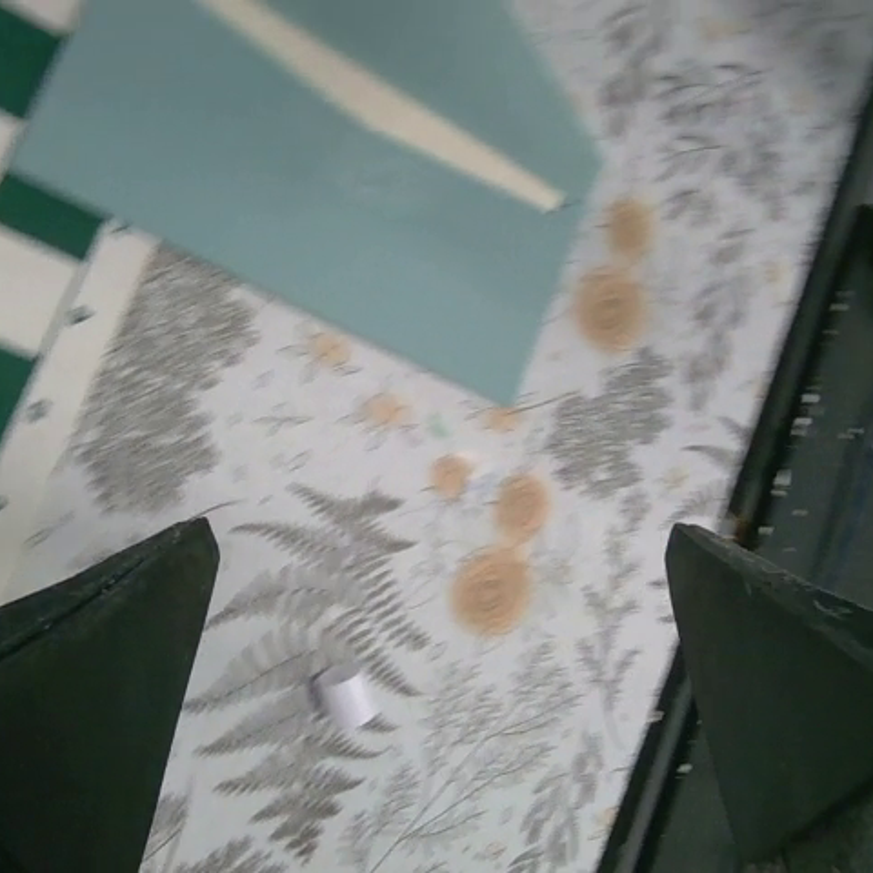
The along-axis distance from the fingertips to the thin cream strip @ [386, 110] works out to 24 cm.
Measured from the fingertips, the envelope @ [337, 140] is 23 cm away.
Aligning the TCP with the thin cream strip @ [386, 110] requires a shift to the left.
